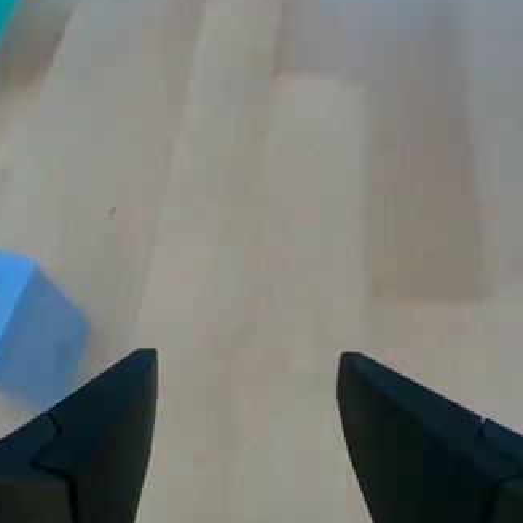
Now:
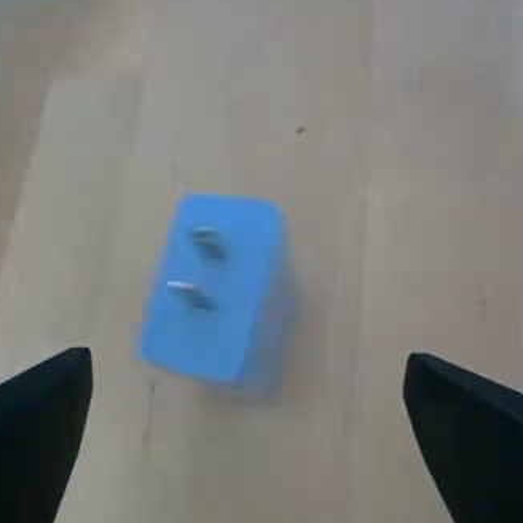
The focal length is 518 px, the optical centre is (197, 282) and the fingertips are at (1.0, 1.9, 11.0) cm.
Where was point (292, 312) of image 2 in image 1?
[69, 339]
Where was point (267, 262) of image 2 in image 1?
[22, 296]
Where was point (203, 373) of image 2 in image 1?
out of view
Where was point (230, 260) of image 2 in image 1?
out of view
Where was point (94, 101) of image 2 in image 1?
out of view
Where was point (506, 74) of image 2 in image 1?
[258, 182]
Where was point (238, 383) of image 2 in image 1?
out of view
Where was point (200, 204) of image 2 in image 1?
out of view
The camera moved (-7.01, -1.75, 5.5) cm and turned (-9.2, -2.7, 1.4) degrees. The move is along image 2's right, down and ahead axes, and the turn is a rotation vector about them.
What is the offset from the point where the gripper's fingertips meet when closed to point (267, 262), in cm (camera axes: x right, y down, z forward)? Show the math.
In image 1: (22, 296)
Lens distortion: small
With the camera's turn undone = (22, 296) rotated by (9.2, 2.7, -1.4) degrees = (47, 217)
Parallax in x = 47 - 267 = -220 px
Pixels from centre = 47 - 197 = -150 px
Depth = (focal length * move right - pixels from centre * move ahead) / parallax = (518 * (-7.01) - (-150) * 5.5) / (-220) = (-3631.18 - (-825)) / (-220) = -2806.18 / (-220) = 12.8 cm
Right of the camera = (x - centre x) * depth / focal length = (267 - 197) * 12.8 / 518 = 1.7 cm
Down from the camera = (y - centre y) * depth / focal length = (262 - 282) * 12.8 / 518 = -0.5 cm
Offset = (right, down, depth) - fingertips = (1.7, -0.5, 12.8) - (1.0, 1.9, 11.0) = (0.7, -2.4, 1.8) cm
Between the fingers? no
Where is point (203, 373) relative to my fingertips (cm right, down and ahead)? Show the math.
In image 1: out of view, so can't triangulate
Depth ~ 11.8 cm
Right of the camera = (x - centre x) * depth / focal length = (203 - 197) * 11.8 / 518 = 0.1 cm
Down from the camera = (y - centre y) * depth / focal length = (373 - 282) * 11.8 / 518 = 2.1 cm
Offset = (right, down, depth) - fingertips = (0.1, 2.1, 11.8) - (1.0, 1.9, 11.0) = (-0.9, 0.2, 0.8) cm
Between the fingers? maybe
